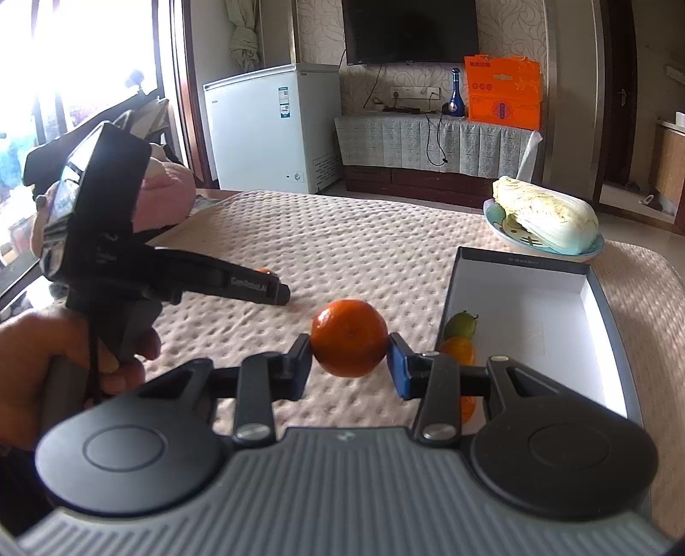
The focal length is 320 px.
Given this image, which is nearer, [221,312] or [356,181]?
[221,312]

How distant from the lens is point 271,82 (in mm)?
1653

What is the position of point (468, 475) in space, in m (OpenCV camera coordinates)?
(0.021, 0.037, 0.043)

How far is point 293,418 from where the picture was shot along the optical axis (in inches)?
8.93

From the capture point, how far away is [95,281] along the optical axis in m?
0.113

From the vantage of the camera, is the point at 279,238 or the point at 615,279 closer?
the point at 615,279

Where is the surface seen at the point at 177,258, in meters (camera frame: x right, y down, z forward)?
(-0.083, -0.002, 0.139)

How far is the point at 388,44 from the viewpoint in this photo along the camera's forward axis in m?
1.752

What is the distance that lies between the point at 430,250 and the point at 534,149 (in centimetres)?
138.3

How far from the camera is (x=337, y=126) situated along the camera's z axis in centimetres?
188.0

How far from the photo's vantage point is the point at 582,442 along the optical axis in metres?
0.042

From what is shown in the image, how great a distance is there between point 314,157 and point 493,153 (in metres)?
1.079

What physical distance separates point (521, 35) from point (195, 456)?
2280 millimetres

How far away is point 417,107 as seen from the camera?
1.969m

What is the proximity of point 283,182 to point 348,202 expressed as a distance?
150.4 cm

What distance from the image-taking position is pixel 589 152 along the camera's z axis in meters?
1.510

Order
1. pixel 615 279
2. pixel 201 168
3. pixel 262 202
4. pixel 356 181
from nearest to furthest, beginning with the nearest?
pixel 615 279 < pixel 262 202 < pixel 356 181 < pixel 201 168

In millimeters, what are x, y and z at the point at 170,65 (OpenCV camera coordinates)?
(-1321, -1473, 1761)

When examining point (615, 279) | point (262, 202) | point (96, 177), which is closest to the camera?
point (96, 177)

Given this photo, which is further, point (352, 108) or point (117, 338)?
point (352, 108)

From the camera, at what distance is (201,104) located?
2.030 metres

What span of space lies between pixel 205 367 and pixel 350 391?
0.623 feet

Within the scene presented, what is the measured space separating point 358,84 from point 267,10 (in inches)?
43.04
